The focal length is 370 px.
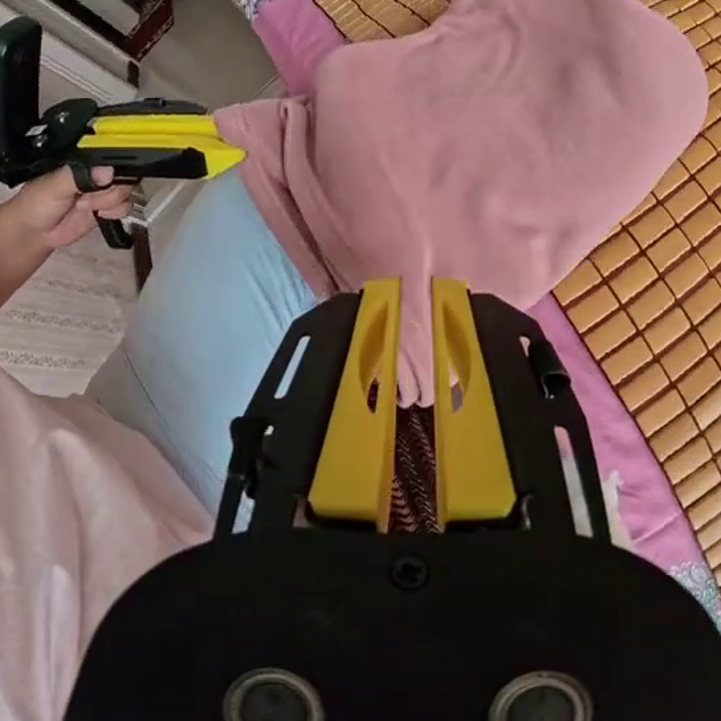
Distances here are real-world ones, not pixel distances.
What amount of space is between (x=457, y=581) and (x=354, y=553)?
0.016 metres

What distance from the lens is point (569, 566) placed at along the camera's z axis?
47 millimetres

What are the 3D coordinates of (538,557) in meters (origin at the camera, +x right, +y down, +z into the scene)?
(0.025, 0.031, 0.049)

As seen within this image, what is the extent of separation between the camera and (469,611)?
46mm

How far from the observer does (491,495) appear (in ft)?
0.210

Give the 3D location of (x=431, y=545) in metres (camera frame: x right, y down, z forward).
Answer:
(0.010, 0.029, 0.054)

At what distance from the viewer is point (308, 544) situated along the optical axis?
56 mm

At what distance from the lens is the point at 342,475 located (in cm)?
7.0

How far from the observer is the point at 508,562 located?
5.0cm

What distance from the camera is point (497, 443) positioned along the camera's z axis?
0.071 metres

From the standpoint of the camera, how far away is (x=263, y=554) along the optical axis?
0.181ft

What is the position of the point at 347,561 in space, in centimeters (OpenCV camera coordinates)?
(-0.3, 3.1, 5.4)

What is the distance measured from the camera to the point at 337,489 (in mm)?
68

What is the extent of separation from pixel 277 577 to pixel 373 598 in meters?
0.014
